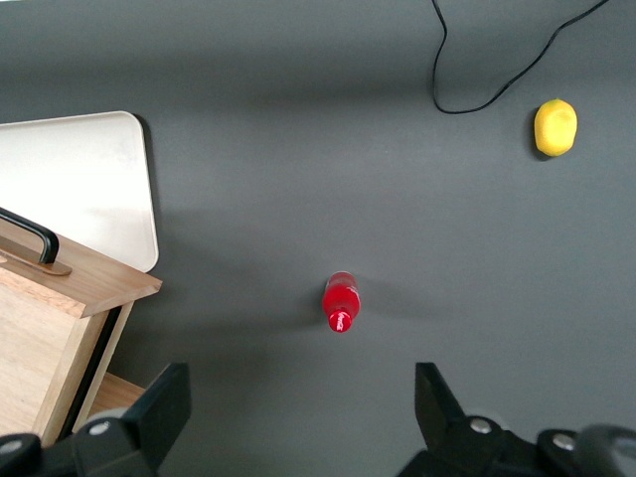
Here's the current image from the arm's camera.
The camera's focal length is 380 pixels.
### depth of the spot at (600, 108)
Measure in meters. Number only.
0.59

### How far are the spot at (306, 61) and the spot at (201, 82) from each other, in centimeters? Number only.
17

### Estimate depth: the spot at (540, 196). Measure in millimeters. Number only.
603

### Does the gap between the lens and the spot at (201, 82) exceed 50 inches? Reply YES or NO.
NO

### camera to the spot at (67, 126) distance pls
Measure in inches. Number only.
25

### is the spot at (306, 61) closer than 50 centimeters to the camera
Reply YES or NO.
NO

